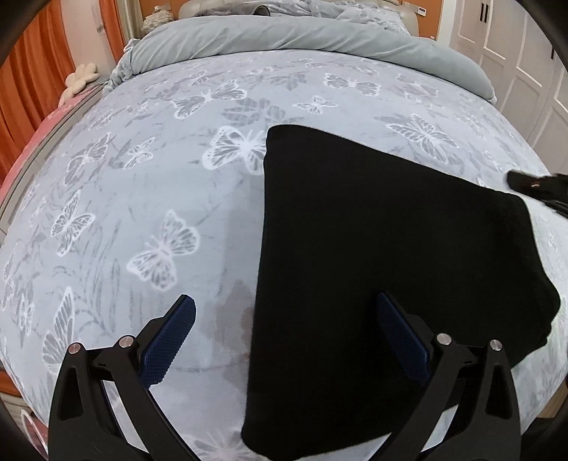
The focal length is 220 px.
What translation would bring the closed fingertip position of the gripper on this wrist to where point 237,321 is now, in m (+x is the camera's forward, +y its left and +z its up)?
(0.012, 0.032, -0.029)

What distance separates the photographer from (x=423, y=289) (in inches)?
4.59

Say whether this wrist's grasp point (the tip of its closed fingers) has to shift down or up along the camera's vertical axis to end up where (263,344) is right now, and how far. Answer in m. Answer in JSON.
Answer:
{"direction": "down", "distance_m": 0.031}

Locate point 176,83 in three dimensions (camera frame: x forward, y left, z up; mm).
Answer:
(436, 285, 396)

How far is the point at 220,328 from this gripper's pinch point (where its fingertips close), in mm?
56

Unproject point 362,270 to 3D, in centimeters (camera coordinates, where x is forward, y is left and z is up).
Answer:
(12.2, -4.7, -2.3)

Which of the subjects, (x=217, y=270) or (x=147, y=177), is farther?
(x=147, y=177)

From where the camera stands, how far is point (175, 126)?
29.0 cm

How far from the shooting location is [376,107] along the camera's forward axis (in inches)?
12.06

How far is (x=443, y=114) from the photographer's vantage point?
326 mm

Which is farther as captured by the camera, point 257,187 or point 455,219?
point 257,187

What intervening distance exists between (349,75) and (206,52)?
0.58 meters

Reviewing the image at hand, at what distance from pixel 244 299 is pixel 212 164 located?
156 millimetres

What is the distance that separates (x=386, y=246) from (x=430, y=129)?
301 mm

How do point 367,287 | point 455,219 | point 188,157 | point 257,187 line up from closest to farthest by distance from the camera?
point 367,287, point 455,219, point 257,187, point 188,157

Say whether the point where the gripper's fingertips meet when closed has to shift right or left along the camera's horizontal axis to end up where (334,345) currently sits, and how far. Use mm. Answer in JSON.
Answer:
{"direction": "right", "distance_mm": 30}

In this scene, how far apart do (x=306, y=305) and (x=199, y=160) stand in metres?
0.20

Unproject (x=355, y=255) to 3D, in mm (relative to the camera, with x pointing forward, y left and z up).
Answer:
(125, -43, -15)

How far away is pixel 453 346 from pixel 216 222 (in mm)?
187

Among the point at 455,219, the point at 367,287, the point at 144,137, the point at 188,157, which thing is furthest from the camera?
the point at 144,137

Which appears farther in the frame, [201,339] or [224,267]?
[224,267]

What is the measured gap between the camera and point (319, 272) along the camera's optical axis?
0.12 m

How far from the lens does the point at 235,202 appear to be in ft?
0.65

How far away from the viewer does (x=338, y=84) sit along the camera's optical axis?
363 millimetres

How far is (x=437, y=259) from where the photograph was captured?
0.409 ft

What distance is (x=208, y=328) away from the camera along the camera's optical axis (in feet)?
0.46

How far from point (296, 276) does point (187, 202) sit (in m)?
0.14
